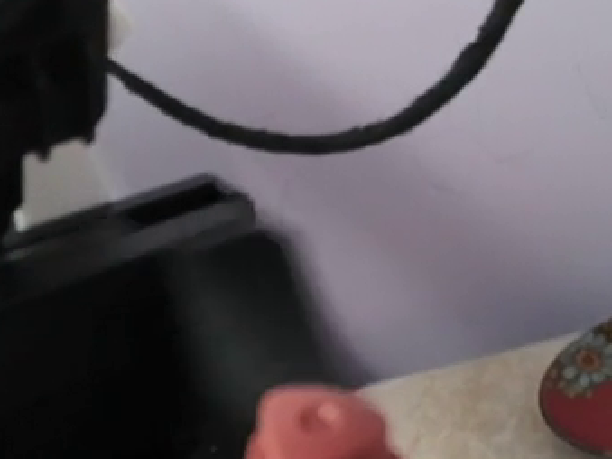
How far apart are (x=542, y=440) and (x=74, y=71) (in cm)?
51.7

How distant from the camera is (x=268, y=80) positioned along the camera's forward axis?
675 millimetres

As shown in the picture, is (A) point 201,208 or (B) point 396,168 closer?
(A) point 201,208

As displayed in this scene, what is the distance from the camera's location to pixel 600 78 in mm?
646

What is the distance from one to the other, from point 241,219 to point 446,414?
51.0cm

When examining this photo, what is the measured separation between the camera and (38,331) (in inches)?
5.62

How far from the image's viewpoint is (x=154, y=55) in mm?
677

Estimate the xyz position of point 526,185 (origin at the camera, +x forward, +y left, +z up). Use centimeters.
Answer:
(68.7, -16.7, 3.3)

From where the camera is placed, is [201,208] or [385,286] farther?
[385,286]

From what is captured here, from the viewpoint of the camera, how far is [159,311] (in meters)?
0.155

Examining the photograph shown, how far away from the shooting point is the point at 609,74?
0.643 meters

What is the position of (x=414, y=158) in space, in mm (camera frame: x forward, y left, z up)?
(688, -81, 53)

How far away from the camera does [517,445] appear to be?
0.587 meters

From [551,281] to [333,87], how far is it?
0.232 m

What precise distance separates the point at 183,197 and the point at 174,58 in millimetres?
518

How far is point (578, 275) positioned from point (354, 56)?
24.9 cm

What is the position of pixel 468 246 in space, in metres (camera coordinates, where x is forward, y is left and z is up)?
(0.713, -0.127, -0.014)

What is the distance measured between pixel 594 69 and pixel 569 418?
9.82 inches

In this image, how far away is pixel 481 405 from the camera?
64.0 centimetres

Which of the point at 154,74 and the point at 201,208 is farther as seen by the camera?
the point at 154,74

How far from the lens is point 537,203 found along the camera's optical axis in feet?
2.271
